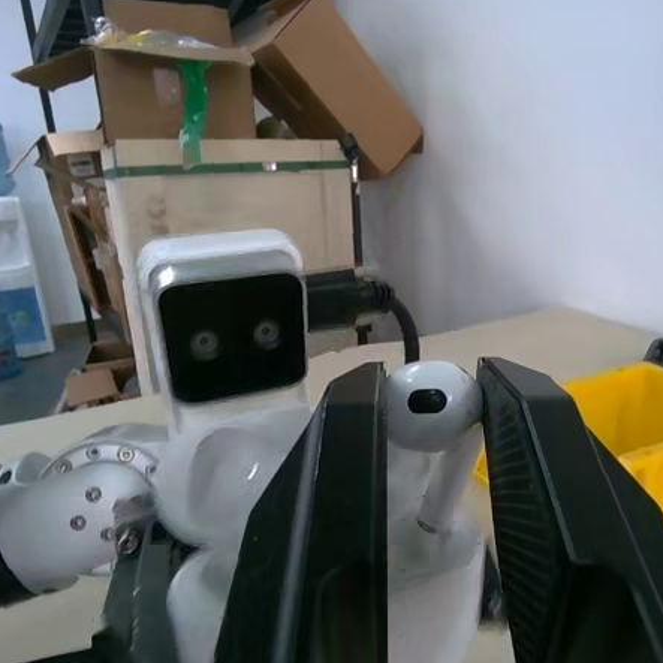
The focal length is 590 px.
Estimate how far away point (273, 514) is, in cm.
6.5
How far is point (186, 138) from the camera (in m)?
0.96
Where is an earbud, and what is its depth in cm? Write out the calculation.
Position in the image: (433, 398)
Endpoints: (434, 361), (434, 451)
Span in pixels = 451 - 361 = 90 px
Actual span ≈ 1.5 cm
Distance from the camera = focal length × actual span / span in pixels = 590 × 1.5 / 90 = 9.8 cm
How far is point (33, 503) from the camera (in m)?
0.23
